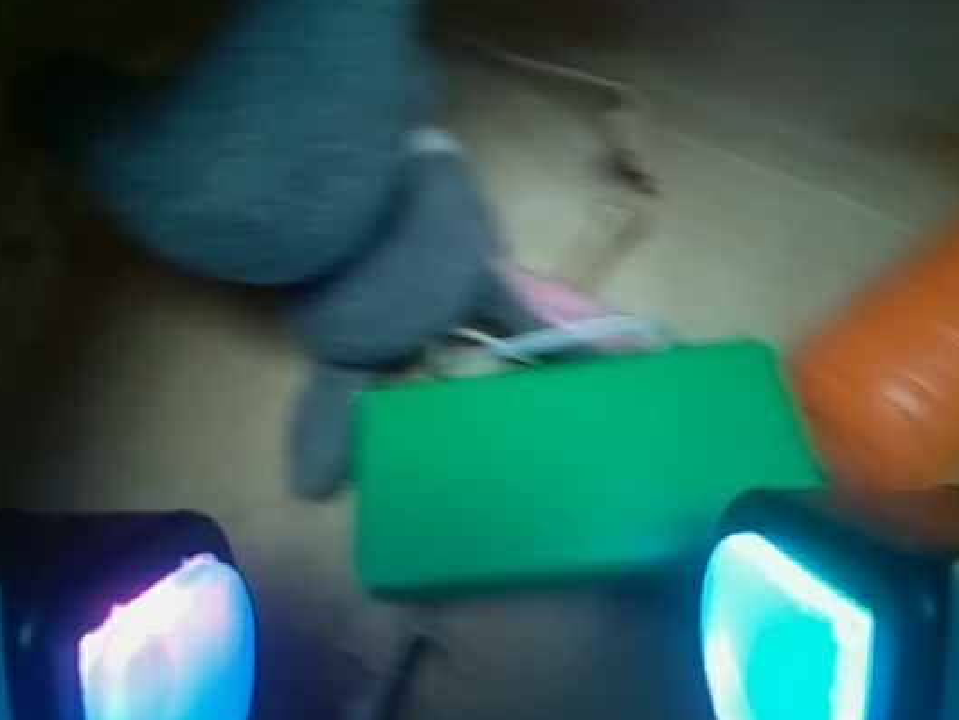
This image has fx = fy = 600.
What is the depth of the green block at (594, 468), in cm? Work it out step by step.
Real size: about 5.9 cm
Opposite edges: (358, 499), (804, 441)
Size in the image = sqrt((804 - 358)^2 + (499 - 441)^2) = 450 px
Distance = focal length * real size / size in the image = 600 * 5.9 / 450 = 7.9 cm
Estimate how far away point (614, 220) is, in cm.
10.8
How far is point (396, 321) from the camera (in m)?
0.09
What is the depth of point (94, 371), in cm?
10.7
